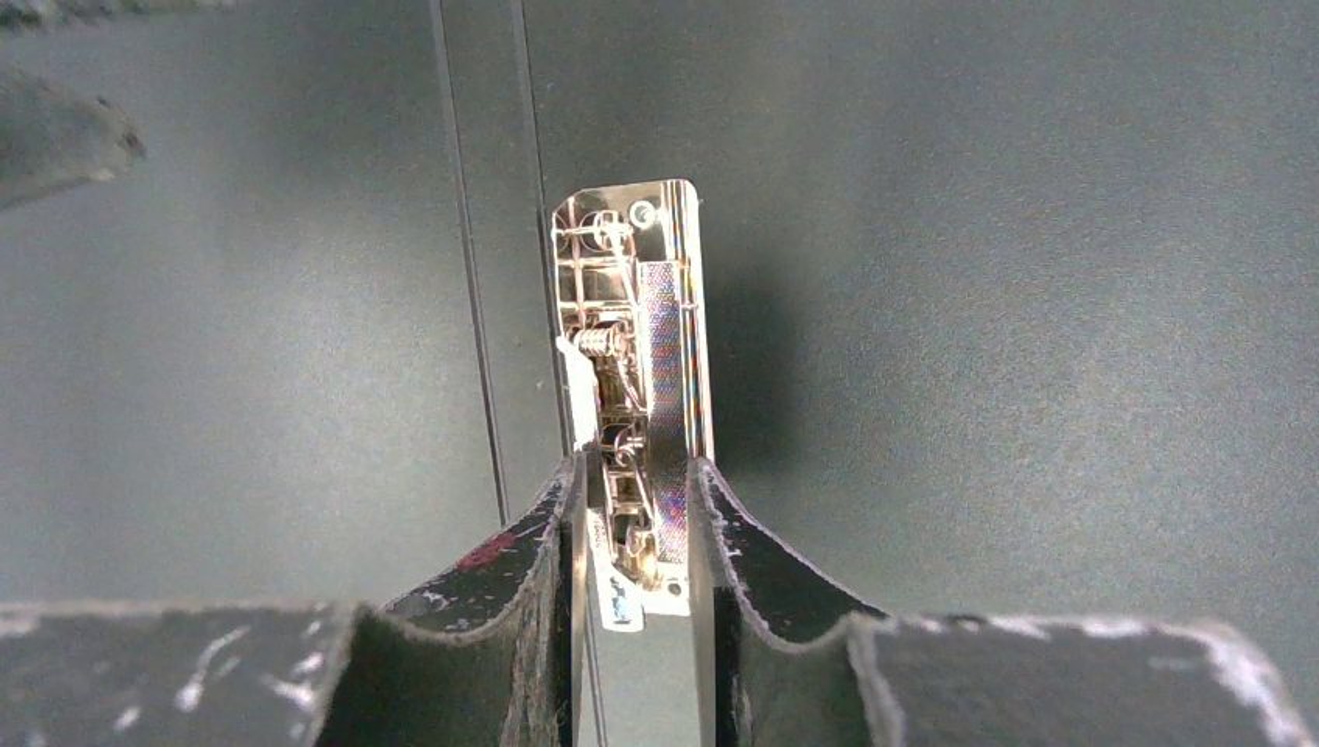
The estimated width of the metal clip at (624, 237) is three centimetres.
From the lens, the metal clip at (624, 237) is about fourteen centimetres away.
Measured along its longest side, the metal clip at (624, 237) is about ten centimetres.
